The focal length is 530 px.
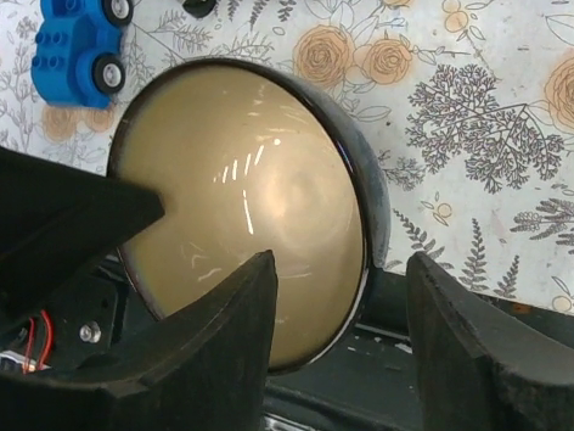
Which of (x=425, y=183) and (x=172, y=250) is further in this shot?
(x=425, y=183)

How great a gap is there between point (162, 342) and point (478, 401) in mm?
50

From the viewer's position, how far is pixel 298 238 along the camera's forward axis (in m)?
0.241

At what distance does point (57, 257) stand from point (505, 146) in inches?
8.24

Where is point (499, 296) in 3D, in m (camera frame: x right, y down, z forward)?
(0.106, 0.041, 0.255)

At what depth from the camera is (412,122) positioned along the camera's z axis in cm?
28.0

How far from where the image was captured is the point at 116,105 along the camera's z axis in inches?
15.08

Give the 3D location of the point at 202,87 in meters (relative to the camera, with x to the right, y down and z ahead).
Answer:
(-0.032, -0.050, 0.206)

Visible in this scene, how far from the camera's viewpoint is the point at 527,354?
0.243ft

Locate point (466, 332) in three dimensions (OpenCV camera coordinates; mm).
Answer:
(30, 20, 86)

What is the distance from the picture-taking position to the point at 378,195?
7.32 inches

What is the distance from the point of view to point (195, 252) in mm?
251

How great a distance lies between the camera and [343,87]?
0.301 meters

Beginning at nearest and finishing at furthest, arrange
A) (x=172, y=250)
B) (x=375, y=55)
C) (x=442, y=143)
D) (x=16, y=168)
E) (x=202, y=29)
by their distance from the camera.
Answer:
(x=16, y=168) → (x=172, y=250) → (x=442, y=143) → (x=375, y=55) → (x=202, y=29)

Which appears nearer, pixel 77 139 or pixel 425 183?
pixel 425 183

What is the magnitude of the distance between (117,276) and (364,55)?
0.219 m

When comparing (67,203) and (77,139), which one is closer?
(67,203)

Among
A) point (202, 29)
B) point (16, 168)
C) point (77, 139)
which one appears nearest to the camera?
point (16, 168)

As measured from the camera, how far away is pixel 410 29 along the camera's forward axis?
0.931 ft

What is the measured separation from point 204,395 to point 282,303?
0.151 metres

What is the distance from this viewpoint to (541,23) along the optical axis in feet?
0.823

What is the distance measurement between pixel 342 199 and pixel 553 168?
0.110m
